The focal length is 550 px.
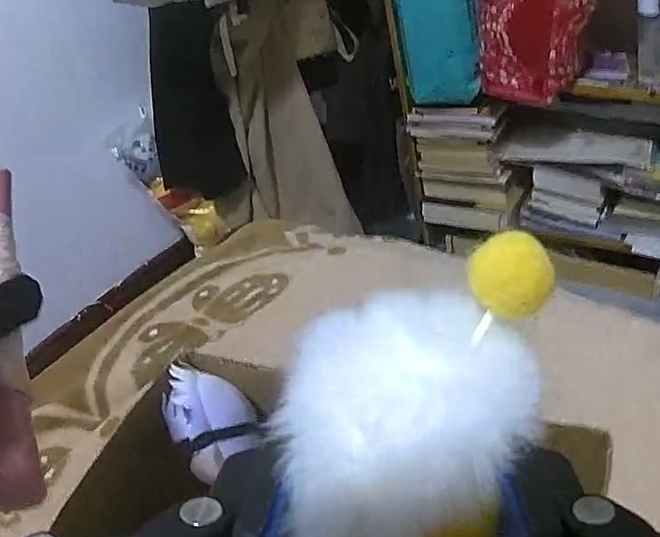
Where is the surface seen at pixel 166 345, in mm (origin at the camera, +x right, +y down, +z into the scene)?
(-168, 78, 546)

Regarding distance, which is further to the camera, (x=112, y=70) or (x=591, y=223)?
(x=112, y=70)

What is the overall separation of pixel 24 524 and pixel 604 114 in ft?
3.590

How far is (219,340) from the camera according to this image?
1.716 ft

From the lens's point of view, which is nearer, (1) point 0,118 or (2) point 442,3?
(2) point 442,3

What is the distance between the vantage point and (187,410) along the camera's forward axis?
0.917 feet

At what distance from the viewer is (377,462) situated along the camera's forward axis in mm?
91

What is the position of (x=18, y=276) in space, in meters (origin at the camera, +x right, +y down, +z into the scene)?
(-0.122, 0.003, 0.192)

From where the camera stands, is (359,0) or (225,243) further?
(359,0)

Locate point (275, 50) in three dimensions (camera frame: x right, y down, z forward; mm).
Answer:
(-122, -454, 1099)

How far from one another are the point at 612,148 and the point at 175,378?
945 mm

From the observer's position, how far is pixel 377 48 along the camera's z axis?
1.179m

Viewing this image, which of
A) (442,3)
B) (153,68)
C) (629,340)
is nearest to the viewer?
(629,340)

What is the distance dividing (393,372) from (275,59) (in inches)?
43.85

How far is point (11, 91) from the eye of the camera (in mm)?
1042

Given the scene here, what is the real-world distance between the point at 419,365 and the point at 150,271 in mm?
1419

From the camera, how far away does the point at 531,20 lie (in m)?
0.801

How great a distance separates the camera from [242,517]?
82 millimetres

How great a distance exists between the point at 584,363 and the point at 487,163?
742 millimetres

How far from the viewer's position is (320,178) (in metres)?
1.221

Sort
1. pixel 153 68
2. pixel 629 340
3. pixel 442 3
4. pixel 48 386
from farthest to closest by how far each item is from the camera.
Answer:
pixel 153 68, pixel 442 3, pixel 48 386, pixel 629 340

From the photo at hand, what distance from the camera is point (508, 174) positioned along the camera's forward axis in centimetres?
108.8

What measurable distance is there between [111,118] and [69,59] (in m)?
0.184
